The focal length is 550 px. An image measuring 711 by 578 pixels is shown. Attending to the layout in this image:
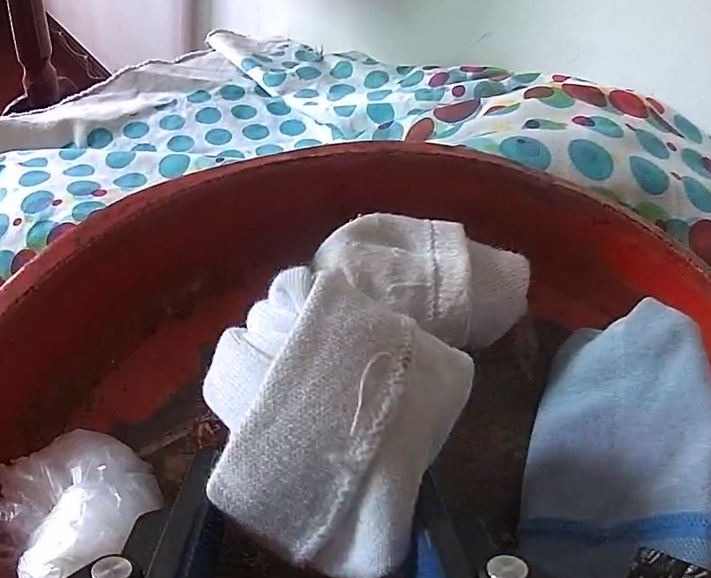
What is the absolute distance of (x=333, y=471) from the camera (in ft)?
0.306

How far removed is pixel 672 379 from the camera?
0.144 meters

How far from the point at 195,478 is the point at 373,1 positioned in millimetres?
523

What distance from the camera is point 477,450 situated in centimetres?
17.0

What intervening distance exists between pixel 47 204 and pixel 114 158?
0.079 meters

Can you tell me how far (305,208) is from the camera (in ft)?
0.614

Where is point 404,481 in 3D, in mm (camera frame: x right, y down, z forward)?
(9, 35, 95)

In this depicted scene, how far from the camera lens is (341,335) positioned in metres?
0.103

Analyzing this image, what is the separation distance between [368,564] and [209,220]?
4.74 inches

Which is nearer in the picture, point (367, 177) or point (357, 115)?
point (367, 177)

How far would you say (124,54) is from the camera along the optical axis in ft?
3.322

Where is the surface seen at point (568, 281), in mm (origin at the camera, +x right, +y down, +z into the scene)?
(88, -4, 214)

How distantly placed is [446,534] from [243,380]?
0.049 metres

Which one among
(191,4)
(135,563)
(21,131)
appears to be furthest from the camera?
(191,4)

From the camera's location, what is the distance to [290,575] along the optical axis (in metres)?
0.135

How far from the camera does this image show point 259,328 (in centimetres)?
11.4

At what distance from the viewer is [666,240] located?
200 mm

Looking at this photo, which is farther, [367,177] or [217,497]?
[367,177]

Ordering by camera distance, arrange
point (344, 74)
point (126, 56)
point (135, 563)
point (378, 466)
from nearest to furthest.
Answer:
point (135, 563)
point (378, 466)
point (344, 74)
point (126, 56)

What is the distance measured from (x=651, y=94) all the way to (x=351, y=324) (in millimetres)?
364

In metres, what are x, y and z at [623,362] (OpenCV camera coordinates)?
(0.084, 0.021, 0.155)

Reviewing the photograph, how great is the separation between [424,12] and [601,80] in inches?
7.20

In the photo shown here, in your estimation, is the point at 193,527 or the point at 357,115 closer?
the point at 193,527
